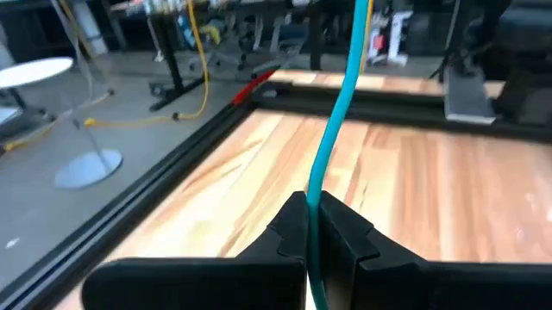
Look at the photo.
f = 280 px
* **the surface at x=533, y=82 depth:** 29.9 centimetres.
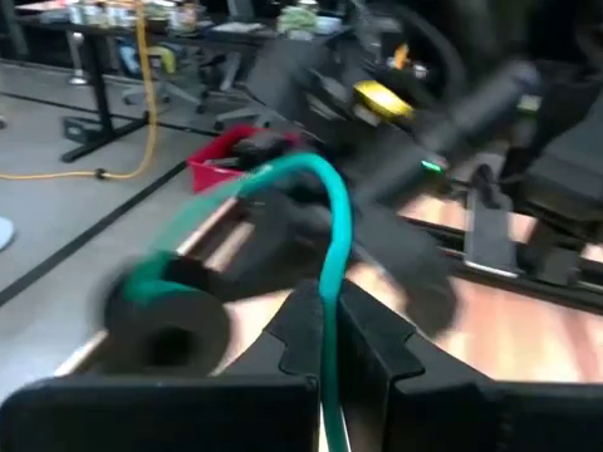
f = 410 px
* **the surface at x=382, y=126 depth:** 20.2 centimetres.
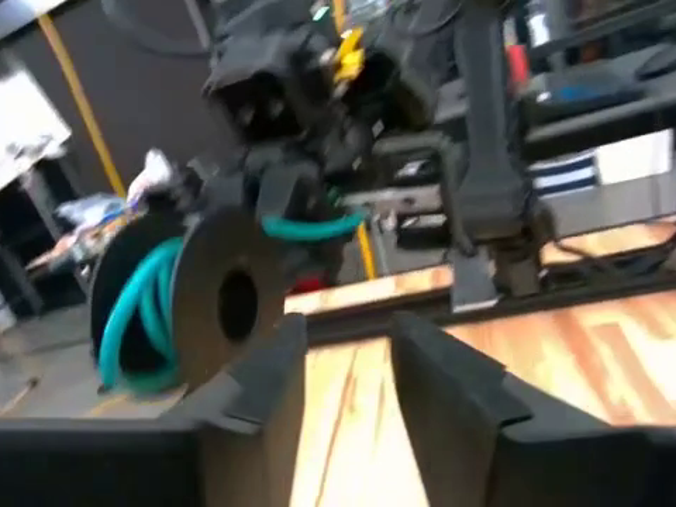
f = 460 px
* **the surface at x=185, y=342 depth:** 14.5 centimetres.
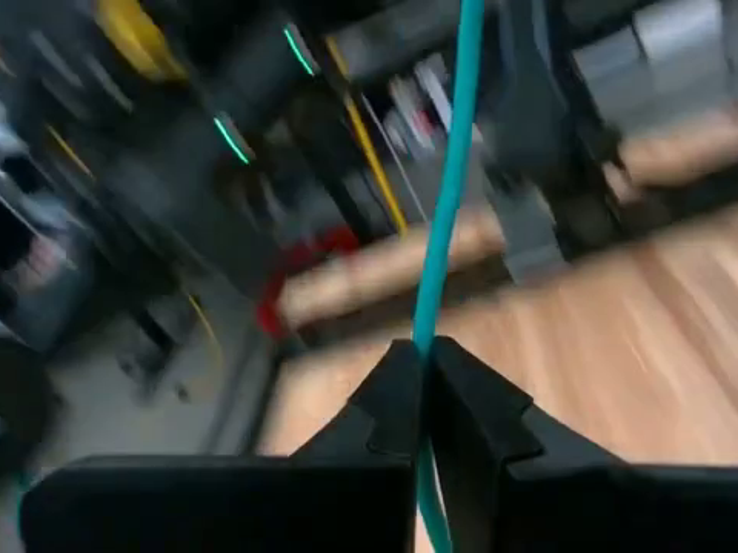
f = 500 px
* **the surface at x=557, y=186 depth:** 43.8 centimetres.
